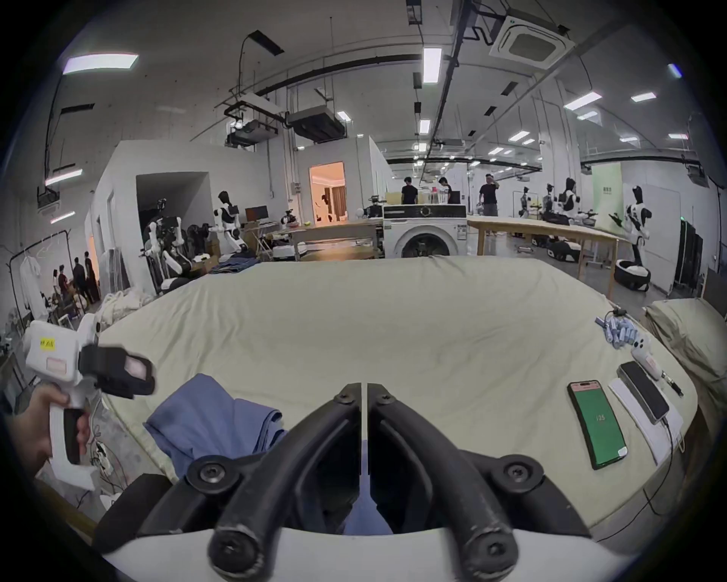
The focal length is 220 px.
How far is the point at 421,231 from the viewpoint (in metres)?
1.394

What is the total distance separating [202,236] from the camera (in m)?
3.653

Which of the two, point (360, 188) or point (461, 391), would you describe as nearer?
point (461, 391)

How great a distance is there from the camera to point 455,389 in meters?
0.286

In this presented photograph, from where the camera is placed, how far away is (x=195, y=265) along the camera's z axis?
8.341 feet

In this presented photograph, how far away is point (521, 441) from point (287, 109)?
7110 mm

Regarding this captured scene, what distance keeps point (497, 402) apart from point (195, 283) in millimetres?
1340

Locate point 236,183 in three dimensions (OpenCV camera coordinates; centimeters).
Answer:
(-332.0, -281.8, 455.8)

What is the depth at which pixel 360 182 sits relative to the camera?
5827mm

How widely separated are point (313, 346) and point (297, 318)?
0.141 metres

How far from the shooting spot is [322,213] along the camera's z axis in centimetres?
660.4

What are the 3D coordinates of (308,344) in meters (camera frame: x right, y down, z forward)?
(-0.114, 0.111, 0.427)

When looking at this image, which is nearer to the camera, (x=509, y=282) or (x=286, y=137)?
(x=509, y=282)

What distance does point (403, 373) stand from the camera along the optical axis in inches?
13.13

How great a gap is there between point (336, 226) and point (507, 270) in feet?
3.973

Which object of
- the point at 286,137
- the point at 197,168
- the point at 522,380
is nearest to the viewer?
the point at 522,380

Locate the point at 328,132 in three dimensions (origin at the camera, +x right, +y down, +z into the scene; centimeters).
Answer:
(-96.7, -433.5, 478.8)

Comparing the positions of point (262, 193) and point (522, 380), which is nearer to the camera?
point (522, 380)

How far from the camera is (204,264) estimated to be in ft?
8.626

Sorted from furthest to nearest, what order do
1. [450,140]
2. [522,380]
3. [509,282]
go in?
[450,140], [509,282], [522,380]

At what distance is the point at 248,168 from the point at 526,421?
6.836 m

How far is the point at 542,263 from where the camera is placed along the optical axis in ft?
2.799

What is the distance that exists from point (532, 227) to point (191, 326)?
1.893 metres
